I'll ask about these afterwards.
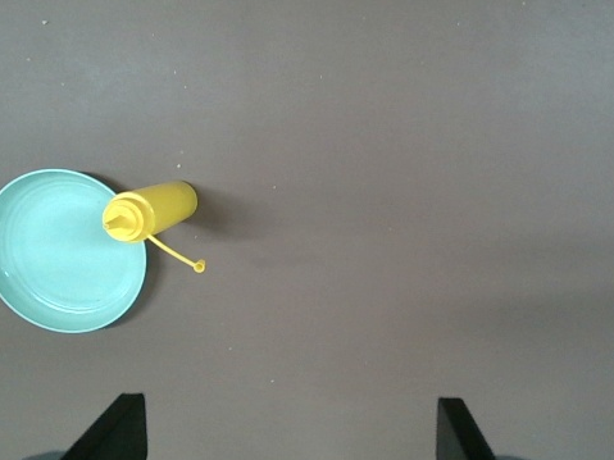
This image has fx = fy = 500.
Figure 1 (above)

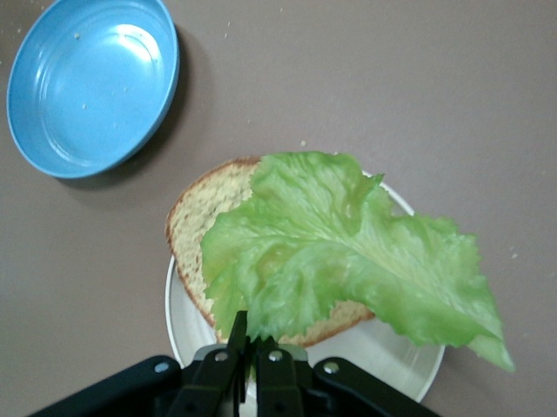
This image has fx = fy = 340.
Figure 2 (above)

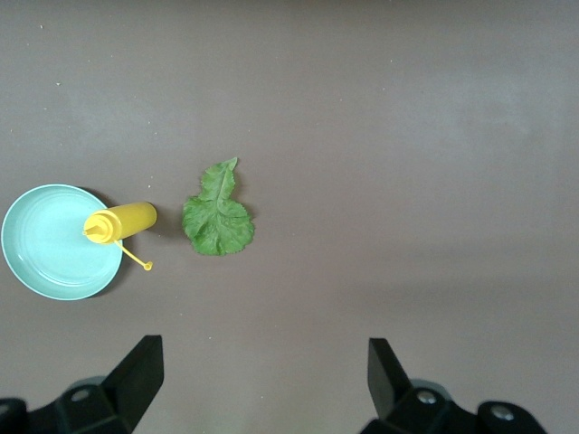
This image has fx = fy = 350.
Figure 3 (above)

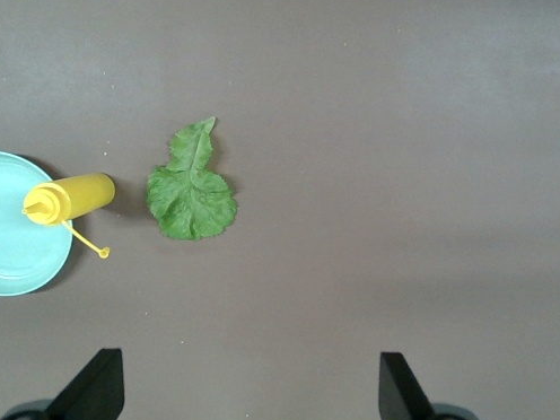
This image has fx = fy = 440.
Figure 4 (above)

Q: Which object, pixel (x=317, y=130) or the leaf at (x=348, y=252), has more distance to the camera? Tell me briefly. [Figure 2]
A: Farther: pixel (x=317, y=130)
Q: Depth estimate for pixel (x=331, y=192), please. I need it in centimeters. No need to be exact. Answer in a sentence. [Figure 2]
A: I'd say 16cm.
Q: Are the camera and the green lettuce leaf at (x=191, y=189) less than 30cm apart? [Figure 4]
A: Nope
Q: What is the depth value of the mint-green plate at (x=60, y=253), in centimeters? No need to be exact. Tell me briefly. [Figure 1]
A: 61cm, roughly.
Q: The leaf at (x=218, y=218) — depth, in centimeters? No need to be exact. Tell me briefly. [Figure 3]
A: Somewhere near 60cm.
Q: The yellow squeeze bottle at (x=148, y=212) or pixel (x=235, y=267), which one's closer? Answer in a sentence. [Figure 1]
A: The closer one is the yellow squeeze bottle at (x=148, y=212).
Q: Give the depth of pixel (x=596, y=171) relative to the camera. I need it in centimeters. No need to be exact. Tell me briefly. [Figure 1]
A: About 55cm.
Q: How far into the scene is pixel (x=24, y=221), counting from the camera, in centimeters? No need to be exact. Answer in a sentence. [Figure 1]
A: That's 61cm.
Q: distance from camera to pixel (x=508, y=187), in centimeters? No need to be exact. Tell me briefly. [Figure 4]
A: Maybe 61cm.
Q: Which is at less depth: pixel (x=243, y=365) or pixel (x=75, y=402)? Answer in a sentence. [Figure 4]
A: It looks like pixel (x=75, y=402) is nearer.
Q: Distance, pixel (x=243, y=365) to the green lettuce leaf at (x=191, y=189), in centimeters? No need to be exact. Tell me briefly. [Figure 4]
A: Roughly 27cm.
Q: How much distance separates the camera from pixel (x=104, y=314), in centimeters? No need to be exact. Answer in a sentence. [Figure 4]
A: I'd say 64cm.
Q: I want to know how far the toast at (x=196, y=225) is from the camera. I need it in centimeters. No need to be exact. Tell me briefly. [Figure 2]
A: Maybe 24cm.
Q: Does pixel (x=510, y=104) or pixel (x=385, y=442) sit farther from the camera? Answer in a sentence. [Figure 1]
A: The farther one is pixel (x=385, y=442).
